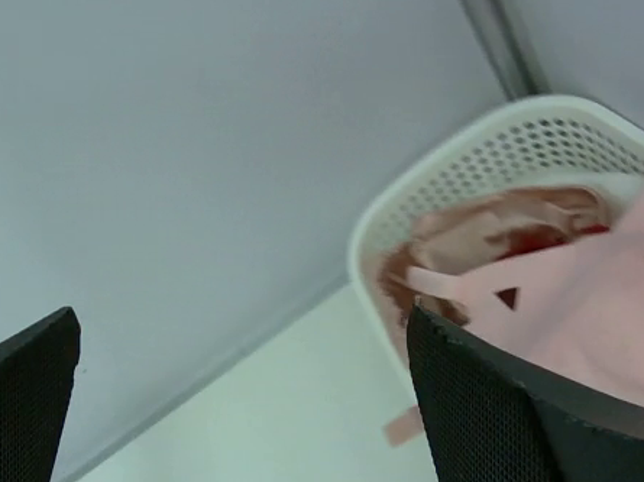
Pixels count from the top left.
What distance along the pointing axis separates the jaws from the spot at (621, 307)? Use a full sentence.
The axial distance from the jaws to the spot at (621, 307) is 9.8 centimeters.
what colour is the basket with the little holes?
white or off-white
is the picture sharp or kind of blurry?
fairly blurry and soft
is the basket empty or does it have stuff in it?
it has a bunch of fabric-like stuff in it.
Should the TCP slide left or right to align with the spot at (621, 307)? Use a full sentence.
Aligning the TCP with the spot at (621, 307) requires a shift to the right.
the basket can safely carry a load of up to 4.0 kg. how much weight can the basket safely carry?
it can safely carry up to 4.0 kg.
